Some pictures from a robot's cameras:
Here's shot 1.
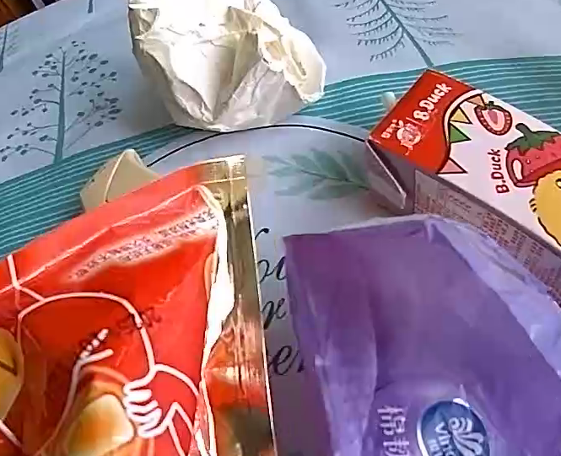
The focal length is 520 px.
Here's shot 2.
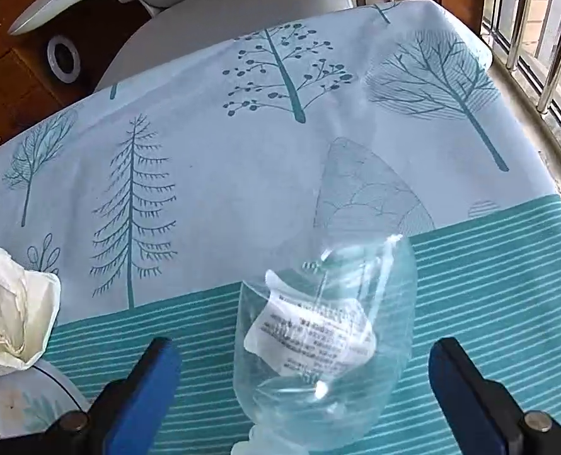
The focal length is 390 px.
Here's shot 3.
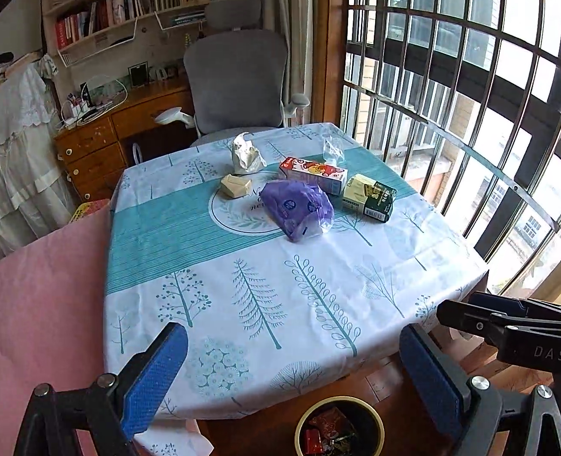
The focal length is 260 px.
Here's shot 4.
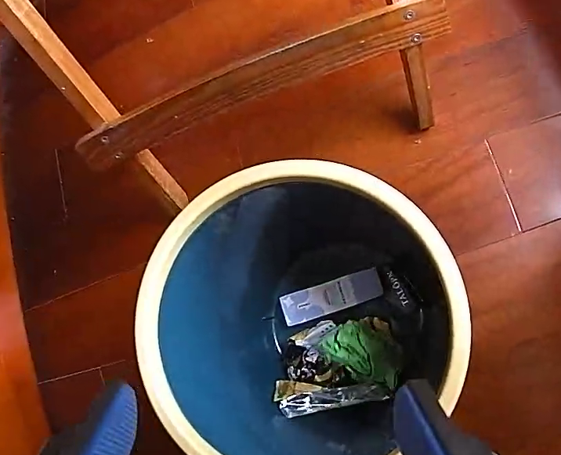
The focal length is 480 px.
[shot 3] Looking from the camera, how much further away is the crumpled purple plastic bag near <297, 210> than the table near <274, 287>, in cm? 6.8 cm
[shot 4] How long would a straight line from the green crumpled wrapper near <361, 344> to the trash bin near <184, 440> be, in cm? 22.7 cm
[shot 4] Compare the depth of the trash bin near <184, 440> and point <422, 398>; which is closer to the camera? point <422, 398>
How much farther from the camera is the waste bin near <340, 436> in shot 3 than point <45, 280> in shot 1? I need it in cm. 52.1 cm
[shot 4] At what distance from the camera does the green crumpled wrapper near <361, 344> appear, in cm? 49.0 cm
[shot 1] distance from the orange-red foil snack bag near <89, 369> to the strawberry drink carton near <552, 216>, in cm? 14.7 cm
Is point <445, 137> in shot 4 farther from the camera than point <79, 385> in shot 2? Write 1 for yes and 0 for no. 1
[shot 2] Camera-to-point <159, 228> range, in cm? 21.3 cm
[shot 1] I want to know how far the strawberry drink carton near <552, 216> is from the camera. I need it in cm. 15.4 cm
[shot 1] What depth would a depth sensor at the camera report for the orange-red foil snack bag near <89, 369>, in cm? 8.1 cm
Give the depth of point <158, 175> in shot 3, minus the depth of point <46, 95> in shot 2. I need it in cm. -32.2 cm
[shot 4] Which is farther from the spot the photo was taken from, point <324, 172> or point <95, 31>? point <95, 31>
